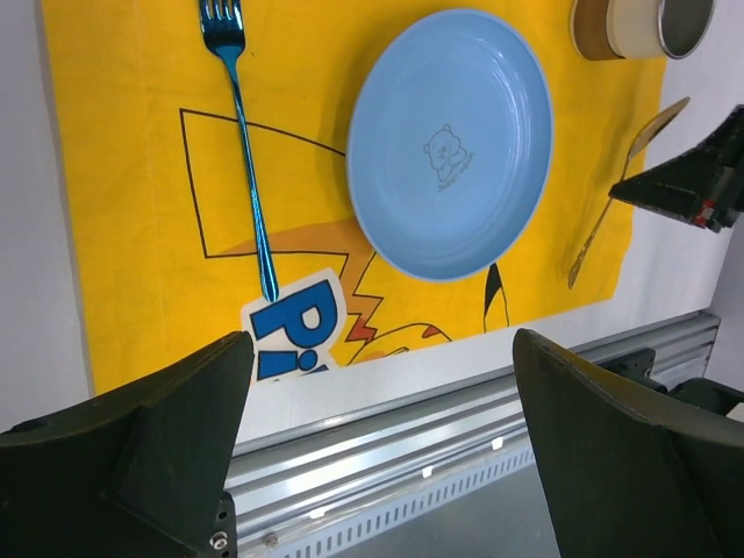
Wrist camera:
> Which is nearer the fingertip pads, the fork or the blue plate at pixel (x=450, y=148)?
the fork
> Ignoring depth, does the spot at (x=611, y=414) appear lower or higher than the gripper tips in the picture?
lower
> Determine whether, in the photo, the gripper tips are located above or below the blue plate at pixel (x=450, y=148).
below
